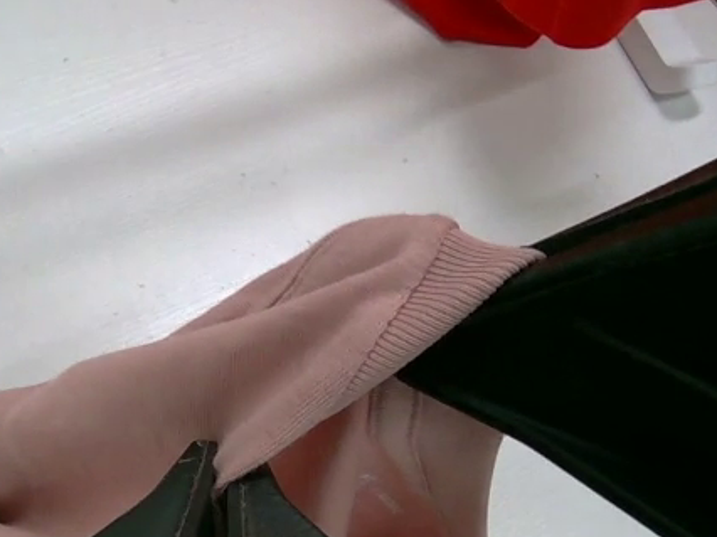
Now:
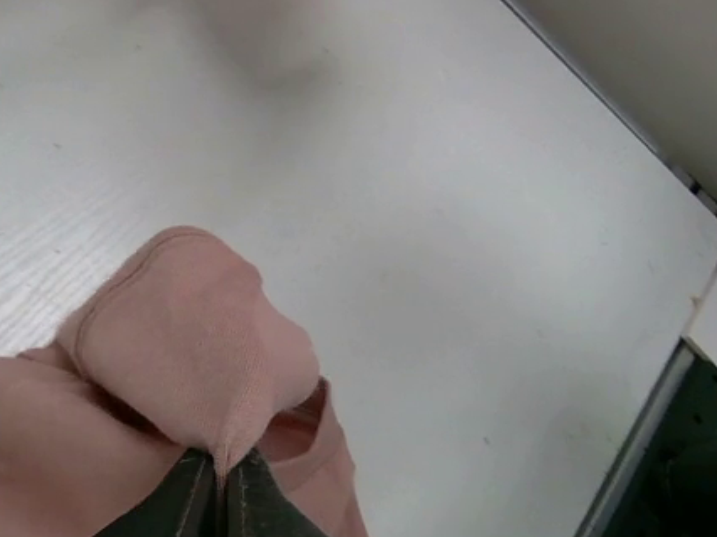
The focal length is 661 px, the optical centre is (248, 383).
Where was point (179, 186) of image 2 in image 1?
hidden
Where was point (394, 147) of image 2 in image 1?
hidden
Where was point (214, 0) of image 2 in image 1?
[491, 121]
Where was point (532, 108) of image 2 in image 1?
out of view
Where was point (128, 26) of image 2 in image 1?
[401, 140]
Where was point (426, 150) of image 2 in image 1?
hidden
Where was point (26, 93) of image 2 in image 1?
[294, 192]
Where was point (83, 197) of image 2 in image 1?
hidden
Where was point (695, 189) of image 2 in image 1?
out of view
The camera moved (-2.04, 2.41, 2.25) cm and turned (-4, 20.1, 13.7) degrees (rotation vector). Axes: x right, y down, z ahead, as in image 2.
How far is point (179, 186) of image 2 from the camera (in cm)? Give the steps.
Match in image 1: hidden, so can't triangulate
Estimated depth ≈ 35.3 cm
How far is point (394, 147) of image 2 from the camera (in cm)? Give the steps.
Match in image 1: hidden, so can't triangulate
Estimated depth ≈ 41.5 cm
